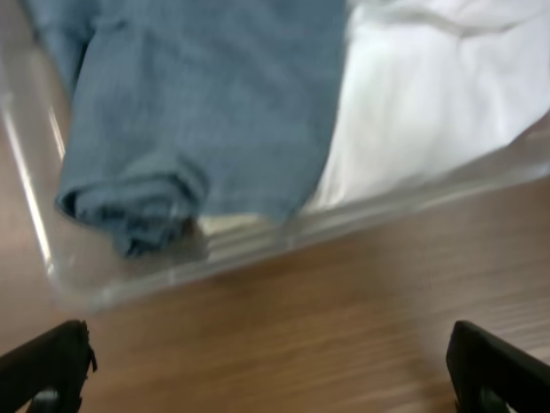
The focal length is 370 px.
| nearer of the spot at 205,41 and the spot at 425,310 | The spot at 205,41 |
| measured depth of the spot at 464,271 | 42.0 centimetres |
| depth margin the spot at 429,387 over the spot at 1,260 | 6.6 centimetres |
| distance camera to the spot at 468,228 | 42.2 centimetres |
